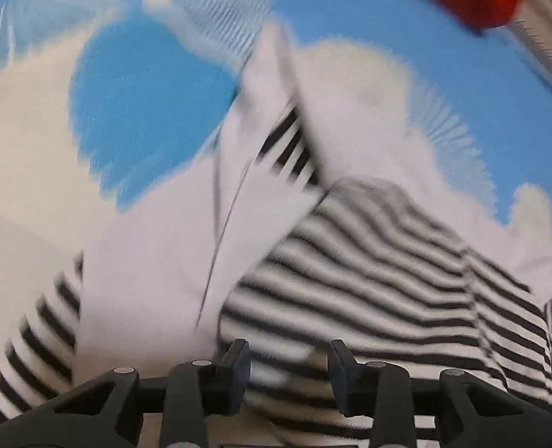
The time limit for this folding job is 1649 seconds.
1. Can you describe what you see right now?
I see a rumpled piece of fabric with plain pale areas and black-and-white stripes lying on a blue-and-cream patterned cloth, with black gripper fingers along the bottom edge.
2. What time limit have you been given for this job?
My time limit is 1649 seconds.
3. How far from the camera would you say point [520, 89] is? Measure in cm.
52.3 centimetres
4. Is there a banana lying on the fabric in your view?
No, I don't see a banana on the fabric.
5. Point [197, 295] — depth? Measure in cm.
19.3 centimetres
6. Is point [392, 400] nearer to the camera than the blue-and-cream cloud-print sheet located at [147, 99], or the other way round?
Point [392, 400]
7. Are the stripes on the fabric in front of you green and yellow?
No, the stripes are black and white.
